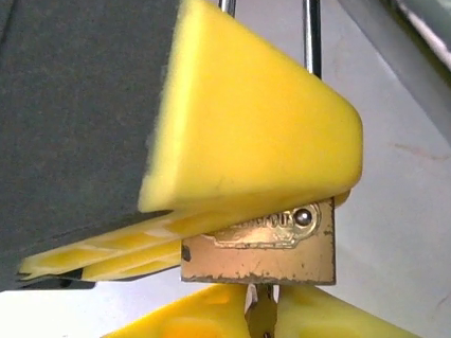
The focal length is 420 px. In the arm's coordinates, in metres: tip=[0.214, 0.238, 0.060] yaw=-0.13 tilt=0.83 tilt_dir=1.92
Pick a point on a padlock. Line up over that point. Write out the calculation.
Padlock: pixel (260, 256)
Spot straight below the gripper: (329, 286)
Error right in the image: about 0.009 m, ignoring height (the point only appears left of the landing spot because of the viewpoint)
Error up in the image: about 0.009 m
Image right, in the arm's axes = (cos(yaw), sin(yaw)) = (cos(-0.13), sin(-0.13)) = (0.992, -0.130)
Image up, in the arm's axes = (-sin(yaw), cos(yaw)) = (0.130, 0.992)
Move = error right * image right + error up * image up = 0.009 * (0.992, -0.130) + 0.009 * (0.130, 0.992) = (0.010, 0.008) m
Goal = tip + move = (0.214, 0.238) + (0.010, 0.008) = (0.224, 0.246) m
Length of the move = sqrt(0.010^2 + 0.008^2) = 0.013 m
Lined up already (within 0.02 m)? 0.013 < 0.02, so yes
